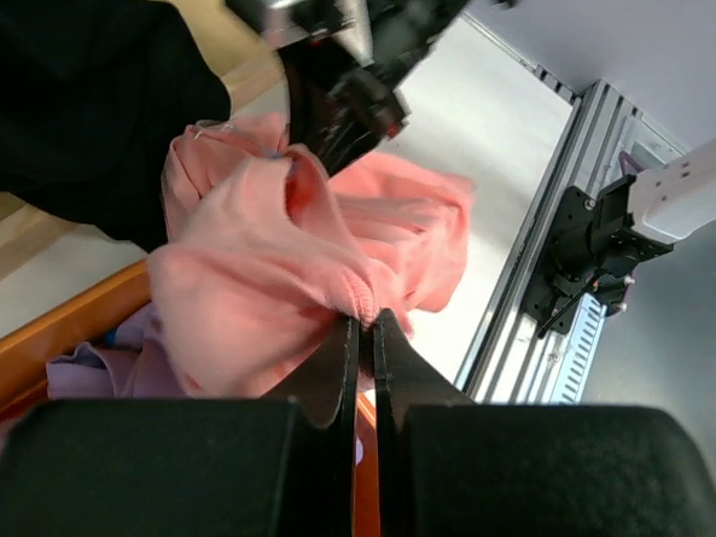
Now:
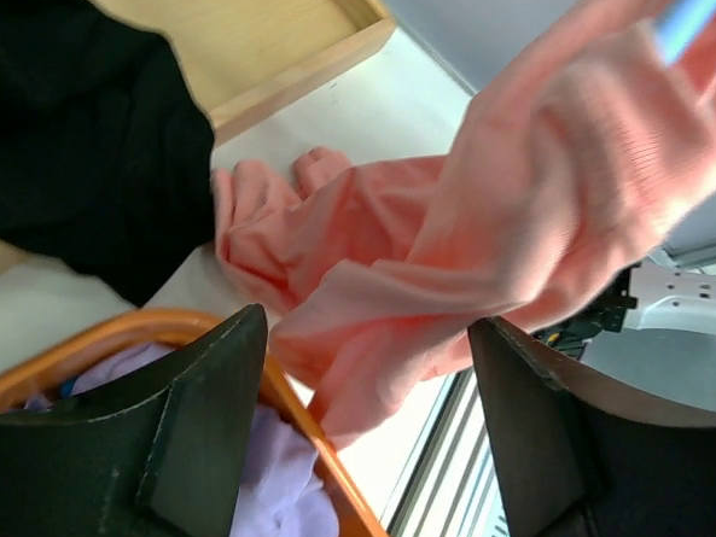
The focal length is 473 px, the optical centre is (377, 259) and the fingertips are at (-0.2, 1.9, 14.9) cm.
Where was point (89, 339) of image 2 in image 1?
[116, 282]
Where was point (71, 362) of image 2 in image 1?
[108, 311]
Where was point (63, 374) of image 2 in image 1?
[105, 325]
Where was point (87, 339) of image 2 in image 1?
[115, 282]
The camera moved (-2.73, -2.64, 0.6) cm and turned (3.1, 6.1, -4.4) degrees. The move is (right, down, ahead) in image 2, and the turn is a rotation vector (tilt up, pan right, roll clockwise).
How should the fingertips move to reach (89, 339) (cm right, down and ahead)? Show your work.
Same point in image 1: (116, 282)
Lens distortion: small
Without the rotation = (116, 282) rotated by (-3.1, -6.1, 4.4) degrees = (43, 287)
Parallax in y = 287 − 339 = -52 px
Pixels from centre = 287 − 259 = 28 px
Depth = (focal length × move down − pixels from centre × move ahead) / parallax = (473 × (-2.64) − 28 × 0.6) / (-52) = (-1248.72 − 16.8) / (-52) = -1265.52 / (-52) = 24.3 cm
Right of the camera ≈ -14.9 cm
Down from the camera ≈ 4.2 cm
Offset = (right, down, depth) − fingertips = (-14.9, 4.2, 24.3) − (-0.2, 1.9, 14.9) = (-14.7, 2.3, 9.4) cm
Would the fingertips close on that exact spot? no
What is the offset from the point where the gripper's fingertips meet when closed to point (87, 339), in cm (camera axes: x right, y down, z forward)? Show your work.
Same point in image 1: (115, 282)
Lens distortion: small
Without the rotation = (115, 282) rotated by (-3.1, -6.1, 4.4) degrees = (42, 287)
Parallax in y = 287 − 339 = -52 px
Pixels from centre = 287 − 259 = 28 px
Depth = (focal length × move down − pixels from centre × move ahead) / parallax = (473 × (-2.64) − 28 × 0.6) / (-52) = (-1248.72 − 16.8) / (-52) = -1265.52 / (-52) = 24.3 cm
Right of the camera ≈ -15.1 cm
Down from the camera ≈ 4.2 cm
Offset = (right, down, depth) − fingertips = (-15.1, 4.2, 24.3) − (-0.2, 1.9, 14.9) = (-14.9, 2.3, 9.4) cm
Would the fingertips close on that exact spot? no
